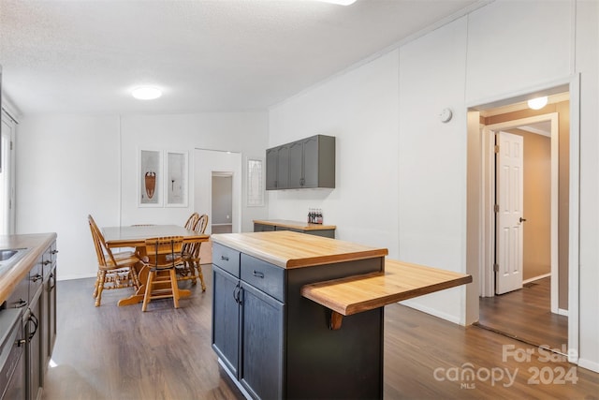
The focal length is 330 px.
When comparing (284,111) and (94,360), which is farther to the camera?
(284,111)

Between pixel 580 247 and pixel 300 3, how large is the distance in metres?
2.65

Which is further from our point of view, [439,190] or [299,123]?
[299,123]

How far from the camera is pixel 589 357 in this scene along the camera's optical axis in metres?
2.26

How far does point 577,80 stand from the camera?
232cm

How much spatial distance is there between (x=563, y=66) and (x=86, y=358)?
13.2 feet

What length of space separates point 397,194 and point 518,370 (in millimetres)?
1935

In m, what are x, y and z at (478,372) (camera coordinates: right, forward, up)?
(1.20, 2.22, -1.15)

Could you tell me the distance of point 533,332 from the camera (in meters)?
2.89

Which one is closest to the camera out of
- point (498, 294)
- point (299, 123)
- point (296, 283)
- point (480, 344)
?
point (296, 283)

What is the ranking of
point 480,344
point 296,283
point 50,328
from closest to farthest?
1. point 296,283
2. point 50,328
3. point 480,344

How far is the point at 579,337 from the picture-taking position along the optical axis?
2307 mm

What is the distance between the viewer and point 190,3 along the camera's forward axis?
90.3 inches

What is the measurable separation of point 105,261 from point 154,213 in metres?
1.84

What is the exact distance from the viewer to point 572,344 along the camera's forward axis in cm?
235

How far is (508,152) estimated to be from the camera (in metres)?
4.19

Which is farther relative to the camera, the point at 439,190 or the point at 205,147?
the point at 205,147

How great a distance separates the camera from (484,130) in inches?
157

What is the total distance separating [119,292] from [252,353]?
119 inches

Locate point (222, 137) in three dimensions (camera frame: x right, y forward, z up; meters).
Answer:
(-1.37, 5.93, 1.12)

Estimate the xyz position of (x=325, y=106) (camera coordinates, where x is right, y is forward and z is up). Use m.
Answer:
(0.38, 4.88, 1.37)

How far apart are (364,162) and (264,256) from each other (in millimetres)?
2825

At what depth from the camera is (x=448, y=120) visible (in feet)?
10.4
